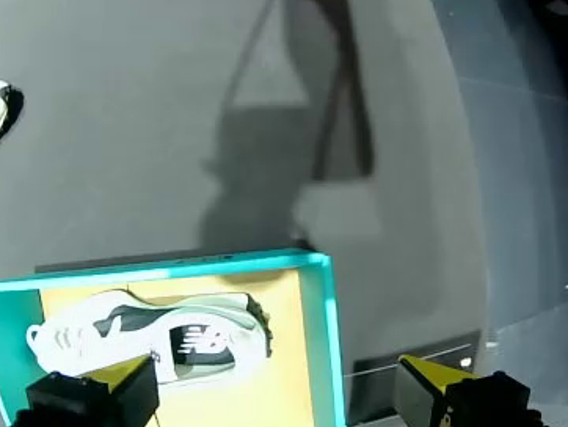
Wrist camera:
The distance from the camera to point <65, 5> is 15.5in.
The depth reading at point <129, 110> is 15.5in.
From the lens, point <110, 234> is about 14.9in away.
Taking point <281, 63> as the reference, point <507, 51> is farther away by 36.8in.
